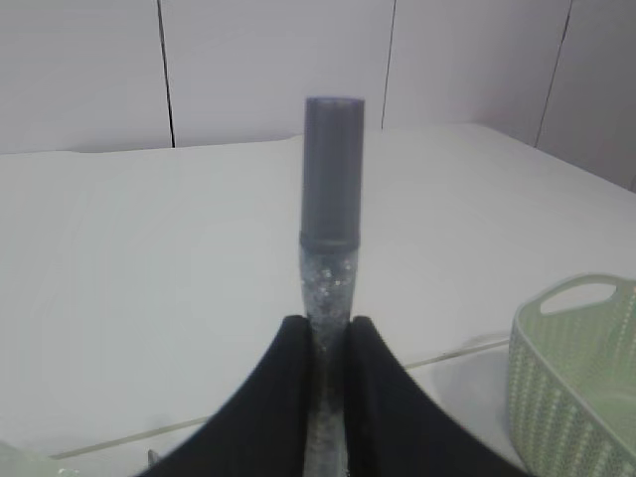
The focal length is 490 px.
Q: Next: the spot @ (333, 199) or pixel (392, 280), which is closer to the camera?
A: The spot @ (333, 199)
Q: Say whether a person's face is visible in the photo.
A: No, there isn't one.
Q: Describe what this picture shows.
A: Dark gripper fingers hold up an upright tube-like object with a grey-blue end in front of a white surface, with a pale green perforated container on the right.
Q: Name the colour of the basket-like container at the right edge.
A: It is pale green.
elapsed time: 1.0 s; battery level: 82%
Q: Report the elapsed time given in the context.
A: The elapsed time is 1.0 s.
